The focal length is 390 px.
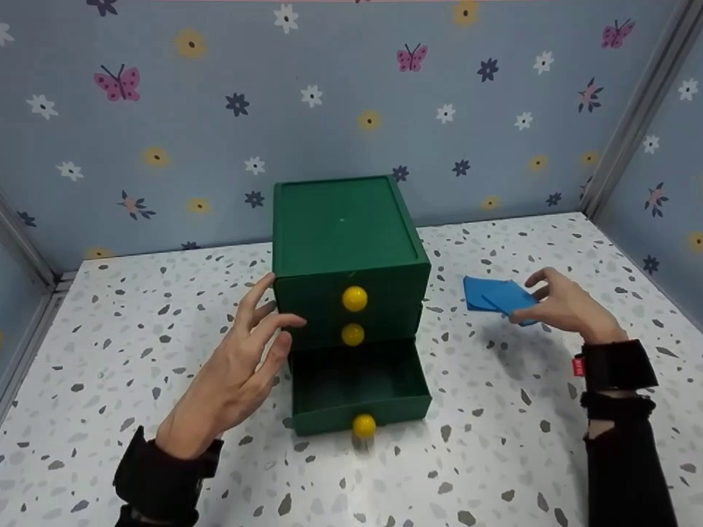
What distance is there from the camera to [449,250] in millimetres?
806

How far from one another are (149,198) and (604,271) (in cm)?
89.2

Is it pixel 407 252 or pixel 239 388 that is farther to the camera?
pixel 407 252

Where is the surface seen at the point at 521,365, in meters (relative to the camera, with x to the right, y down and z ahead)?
(0.269, 0.161, 0.609)

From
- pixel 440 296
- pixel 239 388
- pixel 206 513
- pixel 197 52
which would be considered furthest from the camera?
pixel 440 296

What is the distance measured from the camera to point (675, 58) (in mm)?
693

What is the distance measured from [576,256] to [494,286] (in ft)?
0.90

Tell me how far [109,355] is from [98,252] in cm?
26.4

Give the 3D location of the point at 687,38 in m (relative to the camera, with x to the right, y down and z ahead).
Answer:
(0.578, -0.388, 0.671)

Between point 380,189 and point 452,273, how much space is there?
0.904ft

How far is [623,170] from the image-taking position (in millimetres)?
843

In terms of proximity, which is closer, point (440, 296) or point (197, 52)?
point (197, 52)

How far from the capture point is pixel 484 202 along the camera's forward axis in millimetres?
875

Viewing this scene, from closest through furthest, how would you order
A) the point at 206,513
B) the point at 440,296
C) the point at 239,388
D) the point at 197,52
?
the point at 239,388
the point at 206,513
the point at 197,52
the point at 440,296

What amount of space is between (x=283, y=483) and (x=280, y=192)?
1.274 ft

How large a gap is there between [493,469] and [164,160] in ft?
2.32

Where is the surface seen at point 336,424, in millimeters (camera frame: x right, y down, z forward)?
(-21, 220, 523)

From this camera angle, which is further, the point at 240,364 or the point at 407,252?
the point at 407,252

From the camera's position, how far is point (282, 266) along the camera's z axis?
0.45 metres

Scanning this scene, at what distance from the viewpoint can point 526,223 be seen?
0.87 metres

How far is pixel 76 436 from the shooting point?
1.729ft

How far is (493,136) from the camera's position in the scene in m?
0.77

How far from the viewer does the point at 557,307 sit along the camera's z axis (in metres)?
0.49
